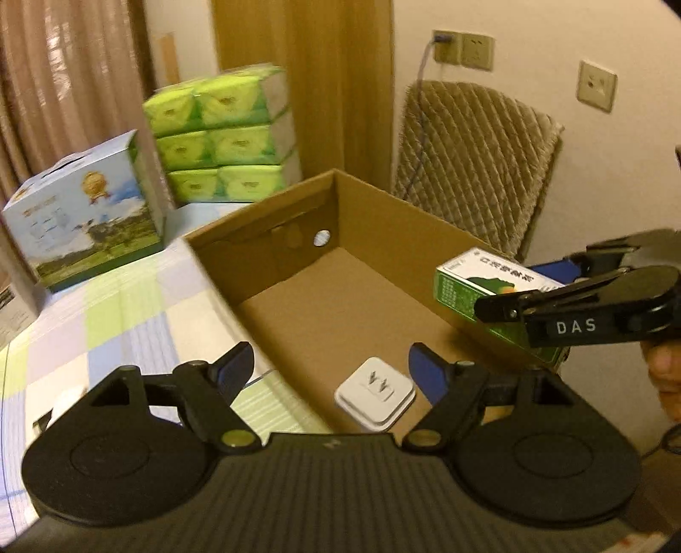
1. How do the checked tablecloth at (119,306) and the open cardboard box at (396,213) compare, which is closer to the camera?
open cardboard box
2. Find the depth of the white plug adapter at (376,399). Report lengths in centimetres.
27.6
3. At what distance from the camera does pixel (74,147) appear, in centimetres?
91.4
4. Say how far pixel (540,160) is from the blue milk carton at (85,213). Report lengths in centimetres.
86.2
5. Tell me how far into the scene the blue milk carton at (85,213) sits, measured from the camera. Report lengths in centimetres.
40.5
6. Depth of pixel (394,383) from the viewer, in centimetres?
28.8
